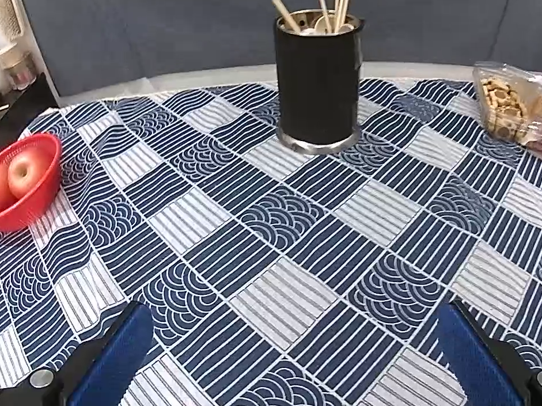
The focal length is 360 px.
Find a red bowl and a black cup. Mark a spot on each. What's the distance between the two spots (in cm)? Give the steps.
Red bowl: at (30, 208), depth ≈ 36.7 cm
Black cup: at (318, 70), depth ≈ 37.2 cm
Offset in the image plane ≈ 39.7 cm
Depth offset = 37.2 − 36.7 = 0.5 cm
Distance = √(offset in the image plane² + depth offset²) = √(39.7² + 0.5²) = 39.7 cm
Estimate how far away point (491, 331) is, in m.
0.279
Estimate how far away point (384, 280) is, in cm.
32.5
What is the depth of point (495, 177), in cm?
41.1
